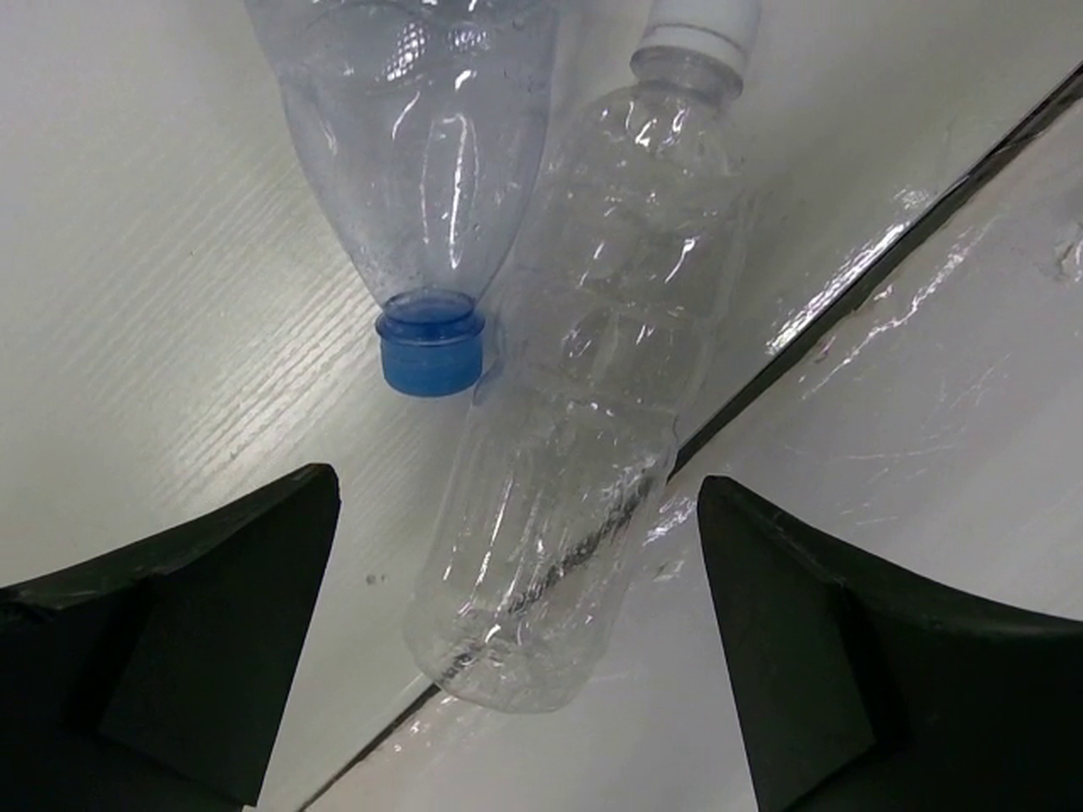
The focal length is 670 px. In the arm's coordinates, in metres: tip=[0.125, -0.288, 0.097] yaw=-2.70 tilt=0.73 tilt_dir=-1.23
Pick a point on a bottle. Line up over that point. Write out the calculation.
Bottle: pixel (626, 252)
Spot straight below the gripper: (504, 426)
Offset right in the image ≈ 0.038 m
Offset up in the image ≈ 0.057 m
Image right, in the arm's axes = (cos(yaw), sin(yaw)) = (cos(-2.70), sin(-2.70)) = (-0.904, -0.427)
Image up, in the arm's axes = (-sin(yaw), cos(yaw)) = (0.427, -0.904)
Move = offset right · image right + offset up · image up = 0.038 · (-0.904, -0.427) + 0.057 · (0.427, -0.904) = (-0.010, -0.068) m
Target = tip + move = (0.125, -0.288) + (-0.010, -0.068) = (0.115, -0.356) m
Length of the move = √((-0.010)² + (-0.068)²) = 0.069 m
Lined up before the move (within 0.02 m)? 0.069 ≥ 0.02, so no
